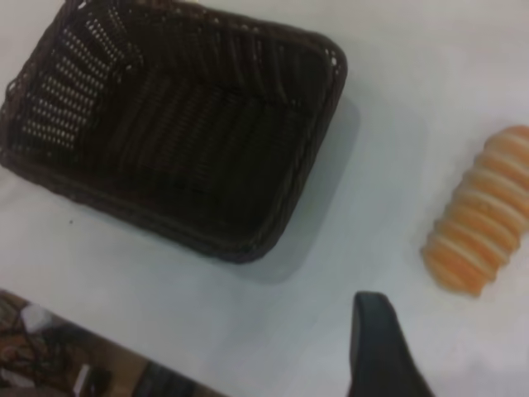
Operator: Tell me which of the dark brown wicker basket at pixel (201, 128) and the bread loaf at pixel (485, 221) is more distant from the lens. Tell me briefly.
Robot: The dark brown wicker basket, by depth.
